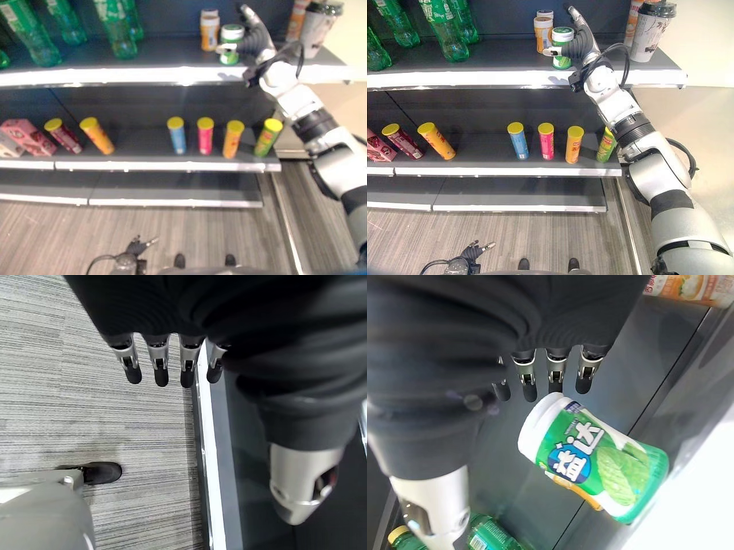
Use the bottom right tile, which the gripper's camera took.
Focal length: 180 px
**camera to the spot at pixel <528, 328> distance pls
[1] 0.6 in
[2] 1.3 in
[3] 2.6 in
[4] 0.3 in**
3

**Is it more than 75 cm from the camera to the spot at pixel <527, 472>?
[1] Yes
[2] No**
2

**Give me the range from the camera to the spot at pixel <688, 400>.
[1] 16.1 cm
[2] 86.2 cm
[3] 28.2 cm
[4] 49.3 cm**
1

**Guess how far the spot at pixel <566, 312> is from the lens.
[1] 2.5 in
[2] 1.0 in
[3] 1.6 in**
1

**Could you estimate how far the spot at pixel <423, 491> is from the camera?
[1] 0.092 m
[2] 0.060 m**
2

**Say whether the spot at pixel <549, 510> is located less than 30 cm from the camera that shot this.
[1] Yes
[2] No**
2

